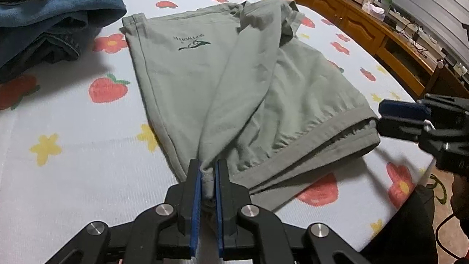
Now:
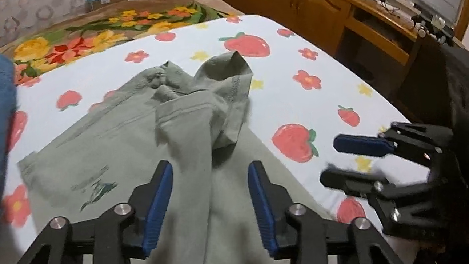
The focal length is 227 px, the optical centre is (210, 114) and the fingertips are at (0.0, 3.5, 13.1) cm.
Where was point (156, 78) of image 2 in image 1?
[235, 8]
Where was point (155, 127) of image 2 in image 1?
[236, 26]
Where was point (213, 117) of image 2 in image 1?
[283, 8]
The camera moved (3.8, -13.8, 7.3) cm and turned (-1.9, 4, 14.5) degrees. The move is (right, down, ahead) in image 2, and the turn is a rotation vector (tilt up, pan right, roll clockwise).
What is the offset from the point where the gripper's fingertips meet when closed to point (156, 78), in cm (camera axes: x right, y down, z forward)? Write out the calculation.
Match in image 1: (235, 8)
Lens distortion: too large to triangulate
Estimated depth ≈ 24.9 cm
Right of the camera ≈ -6.2 cm
Down from the camera ≈ -4.0 cm
From the fingertips = (right, down, depth) - fingertips = (-6.2, -4.0, 24.9) - (0.0, 3.5, 13.1) = (-6.2, -7.5, 11.8) cm
Would the fingertips close on that exact spot? no
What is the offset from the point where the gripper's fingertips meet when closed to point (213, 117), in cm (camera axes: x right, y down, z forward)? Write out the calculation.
Match in image 1: (283, 8)
Lens distortion: too large to triangulate
Estimated depth ≈ 17.2 cm
Right of the camera = (x - centre x) × depth / focal length = (213 - 210) × 17.2 / 227 = 0.2 cm
Down from the camera = (y - centre y) × depth / focal length = (117 - 114) × 17.2 / 227 = 0.2 cm
From the fingertips = (right, down, depth) - fingertips = (0.2, 0.2, 17.2) - (0.0, 3.5, 13.1) = (0.2, -3.3, 4.1) cm
Would the fingertips close on that exact spot? no
